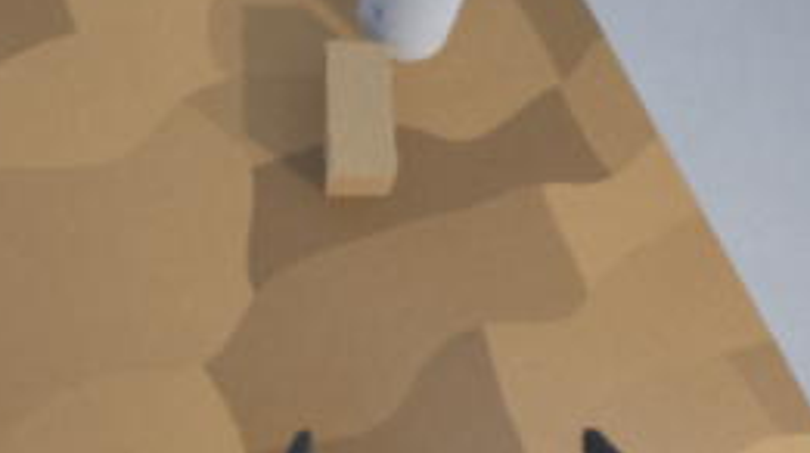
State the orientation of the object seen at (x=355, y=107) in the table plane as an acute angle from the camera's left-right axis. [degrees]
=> 87 deg
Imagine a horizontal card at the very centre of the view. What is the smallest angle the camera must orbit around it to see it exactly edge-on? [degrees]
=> 71 deg
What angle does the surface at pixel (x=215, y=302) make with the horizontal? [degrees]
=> 0 deg
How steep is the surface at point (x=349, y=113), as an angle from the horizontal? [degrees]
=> 0 deg
